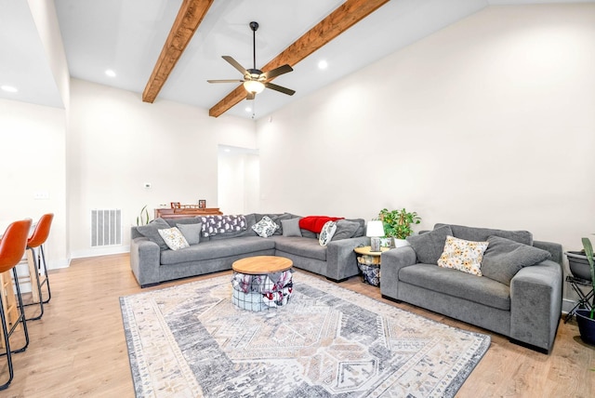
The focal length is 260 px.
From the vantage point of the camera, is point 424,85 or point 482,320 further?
point 424,85

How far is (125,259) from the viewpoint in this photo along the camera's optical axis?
4.92 m

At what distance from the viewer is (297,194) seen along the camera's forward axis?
6.06 meters

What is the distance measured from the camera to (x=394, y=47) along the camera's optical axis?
405 centimetres

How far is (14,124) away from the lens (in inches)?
156

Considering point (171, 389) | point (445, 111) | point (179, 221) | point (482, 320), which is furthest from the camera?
point (179, 221)

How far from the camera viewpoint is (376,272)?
3453 mm

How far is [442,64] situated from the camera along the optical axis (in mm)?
3623

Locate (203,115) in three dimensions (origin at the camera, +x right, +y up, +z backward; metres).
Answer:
(-2.39, 2.11, -6.64)

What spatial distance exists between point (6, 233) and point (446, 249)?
3786 mm

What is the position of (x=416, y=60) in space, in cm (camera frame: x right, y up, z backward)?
(177, 205, -389)

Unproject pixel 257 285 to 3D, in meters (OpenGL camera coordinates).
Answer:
(-0.40, -0.89, -2.68)

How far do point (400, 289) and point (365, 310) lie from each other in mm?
487

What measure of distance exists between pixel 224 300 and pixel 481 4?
457 centimetres

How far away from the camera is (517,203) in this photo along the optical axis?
298 cm

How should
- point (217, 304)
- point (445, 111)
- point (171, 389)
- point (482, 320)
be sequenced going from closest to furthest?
point (171, 389), point (482, 320), point (217, 304), point (445, 111)

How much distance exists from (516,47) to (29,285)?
6.33m

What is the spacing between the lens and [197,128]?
6.57 meters

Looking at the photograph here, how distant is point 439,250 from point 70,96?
22.1 ft

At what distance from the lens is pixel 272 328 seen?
7.64 feet

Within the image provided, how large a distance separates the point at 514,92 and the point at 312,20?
2.56 m

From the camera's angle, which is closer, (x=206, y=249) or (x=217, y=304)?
(x=217, y=304)
